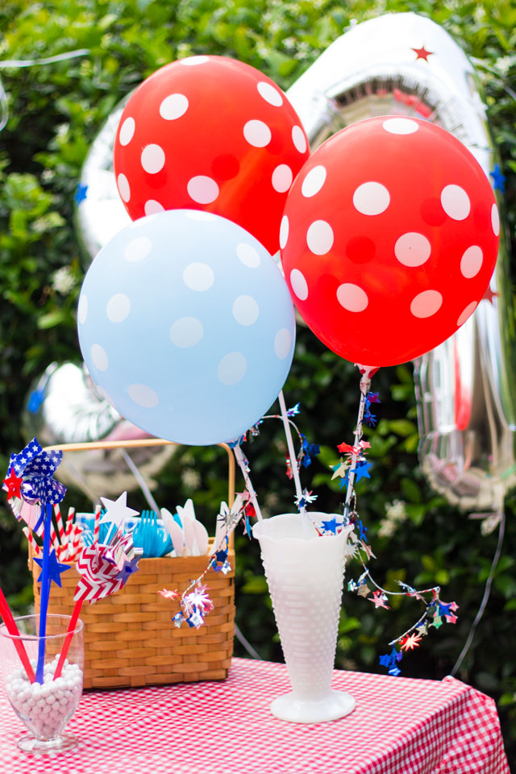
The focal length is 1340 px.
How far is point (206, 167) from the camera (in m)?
1.663
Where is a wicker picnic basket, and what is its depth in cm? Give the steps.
Pixel: (147, 617)
Edge pixels: (101, 443), (169, 683)
Apparent size = √((169 − 101)² + (683 − 443)²) = 249 px
True size ≈ 32.2 cm
Distance = focal length × true size ÷ apparent size = 1340 × 32.2 ÷ 249 = 173.3 cm
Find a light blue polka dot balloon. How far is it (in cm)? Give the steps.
Pixel: (187, 326)
Edge pixels: (150, 216), (226, 440)
Apparent size = √((226 − 150)² + (440 − 216)²) = 237 px
True size ≈ 26.3 cm
Distance = focal length × true size ÷ apparent size = 1340 × 26.3 ÷ 237 = 148.7 cm
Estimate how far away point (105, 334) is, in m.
1.489
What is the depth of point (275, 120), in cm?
170.2
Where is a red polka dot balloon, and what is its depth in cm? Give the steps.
Pixel: (389, 239)
Edge pixels: (364, 363), (413, 118)
Apparent size = √((413 − 364)² + (363 − 118)²) = 250 px
True size ≈ 28.2 cm
Distance = focal length × true size ÷ apparent size = 1340 × 28.2 ÷ 250 = 151.2 cm
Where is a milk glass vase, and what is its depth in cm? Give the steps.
Pixel: (306, 613)
Edge pixels: (297, 514), (316, 722)
Apparent size = √((316 − 297)² + (722 − 514)²) = 209 px
True size ≈ 25.4 cm
Distance = focal length × true size ÷ apparent size = 1340 × 25.4 ÷ 209 = 162.9 cm
